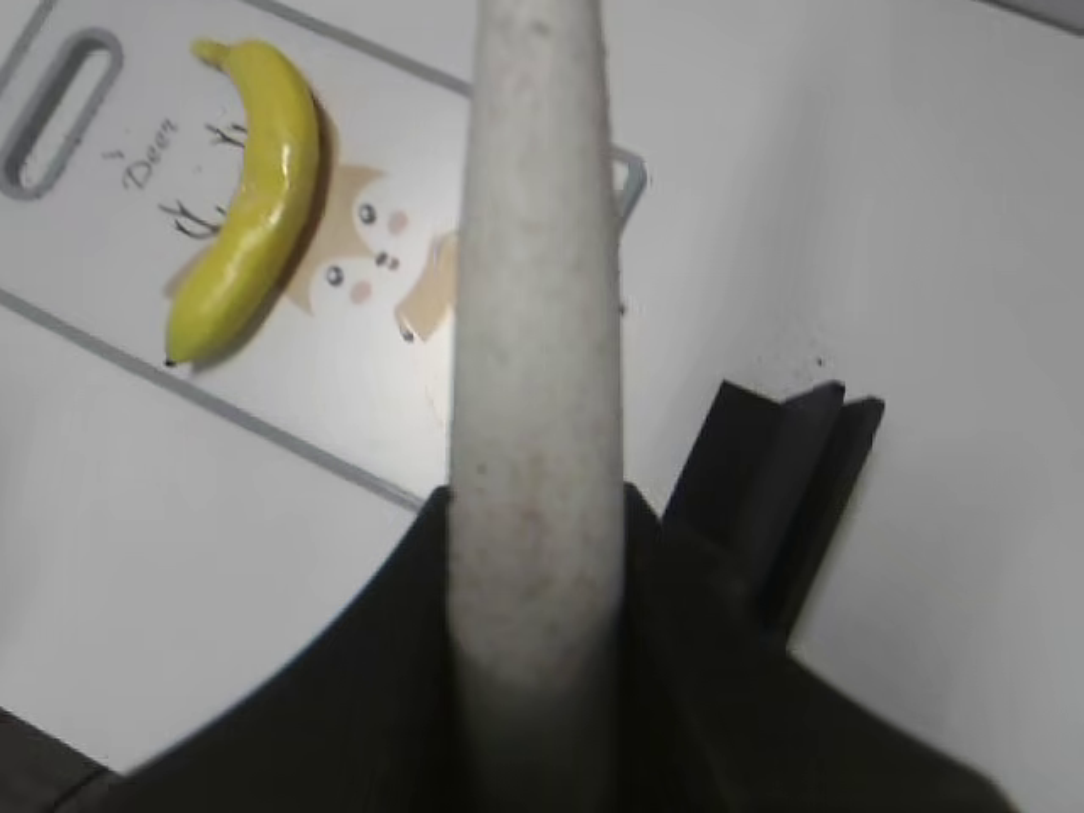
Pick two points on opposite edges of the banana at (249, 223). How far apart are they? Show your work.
True size ≈ 16.2 cm
Endpoints: (238, 347), (266, 43)
Size in pixels = √((266 - 238)² + (347 - 43)²) = 305 px
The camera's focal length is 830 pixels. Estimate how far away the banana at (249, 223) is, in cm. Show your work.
Distance from the camera = focal length × true size / size in pixels = 830 × 16.2 / 305 = 44.1 cm
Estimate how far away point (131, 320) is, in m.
0.460
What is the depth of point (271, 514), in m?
0.442
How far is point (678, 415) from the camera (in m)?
0.425
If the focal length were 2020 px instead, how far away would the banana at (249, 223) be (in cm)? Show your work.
Distance from the camera = focal length × true size / size in pixels = 2020 × 16.2 / 305 = 107.3 cm
